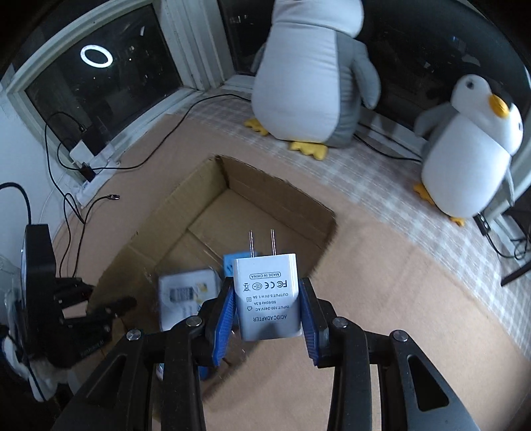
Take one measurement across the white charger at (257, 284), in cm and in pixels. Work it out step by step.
Physical size ≈ 3.4 cm
Edge pixels: (234, 287), (297, 281)
Size in pixels = √((297 - 234)² + (287 - 281)²) = 63 px
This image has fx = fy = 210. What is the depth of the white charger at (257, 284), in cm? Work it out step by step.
Depth = focal length × physical size / size in pixels = 210 × 3.4 / 63 = 11.3 cm
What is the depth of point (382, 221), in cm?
23.3
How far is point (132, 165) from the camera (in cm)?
35.4
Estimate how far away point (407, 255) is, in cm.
20.7
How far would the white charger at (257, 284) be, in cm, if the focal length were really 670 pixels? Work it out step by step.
Depth = focal length × physical size / size in pixels = 670 × 3.4 / 63 = 36.2 cm
